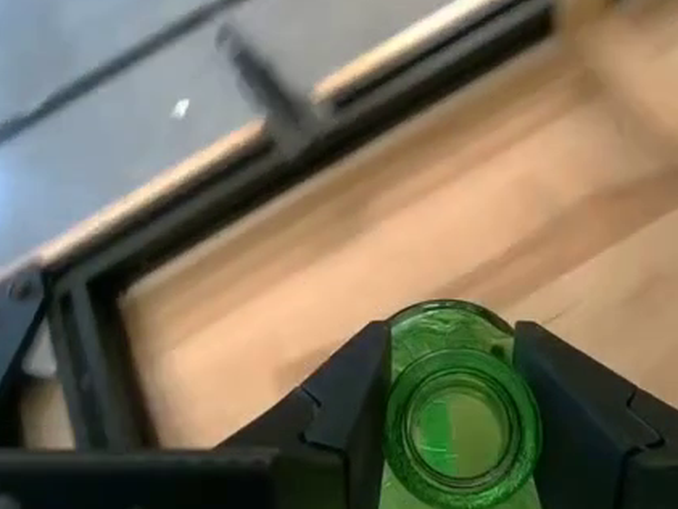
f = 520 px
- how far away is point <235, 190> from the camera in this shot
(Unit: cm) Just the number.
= 22.2
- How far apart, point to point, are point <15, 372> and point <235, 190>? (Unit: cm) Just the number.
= 10.8
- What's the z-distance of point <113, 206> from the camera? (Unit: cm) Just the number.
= 23.8
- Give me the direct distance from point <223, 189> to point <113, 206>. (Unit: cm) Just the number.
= 5.1
